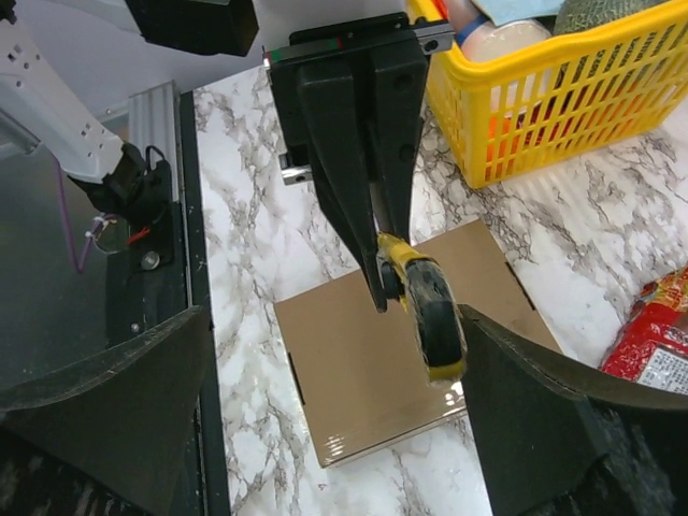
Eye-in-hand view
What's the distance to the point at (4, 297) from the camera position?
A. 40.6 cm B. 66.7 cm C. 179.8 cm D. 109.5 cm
B. 66.7 cm
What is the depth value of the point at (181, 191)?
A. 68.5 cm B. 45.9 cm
A. 68.5 cm
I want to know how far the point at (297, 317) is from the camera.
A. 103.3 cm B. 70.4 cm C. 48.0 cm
C. 48.0 cm
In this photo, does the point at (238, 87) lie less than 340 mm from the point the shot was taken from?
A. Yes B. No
B. No
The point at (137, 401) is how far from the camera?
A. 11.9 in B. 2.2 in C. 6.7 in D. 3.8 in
D. 3.8 in
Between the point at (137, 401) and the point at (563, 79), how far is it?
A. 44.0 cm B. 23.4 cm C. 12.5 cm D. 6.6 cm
A. 44.0 cm
